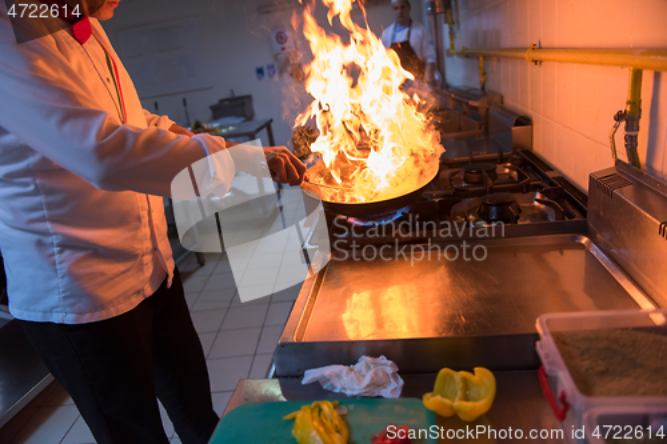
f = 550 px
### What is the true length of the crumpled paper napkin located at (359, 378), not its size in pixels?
6.0 inches

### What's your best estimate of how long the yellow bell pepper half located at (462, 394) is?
4.1 inches

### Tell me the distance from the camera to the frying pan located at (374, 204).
44.8 inches

